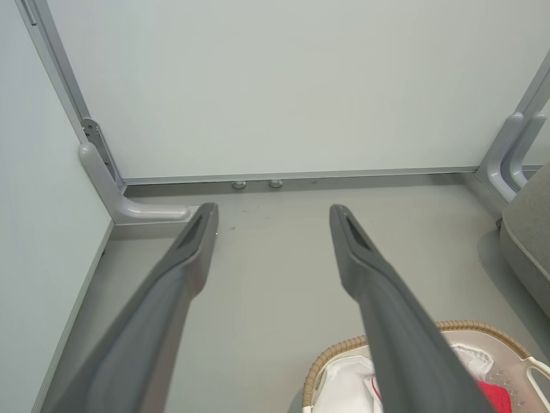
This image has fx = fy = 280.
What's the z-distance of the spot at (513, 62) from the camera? 570 mm
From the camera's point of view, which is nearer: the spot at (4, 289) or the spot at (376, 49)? the spot at (4, 289)
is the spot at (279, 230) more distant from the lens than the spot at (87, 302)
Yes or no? yes
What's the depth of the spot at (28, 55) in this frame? 333 mm
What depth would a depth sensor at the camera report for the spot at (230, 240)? 647 mm
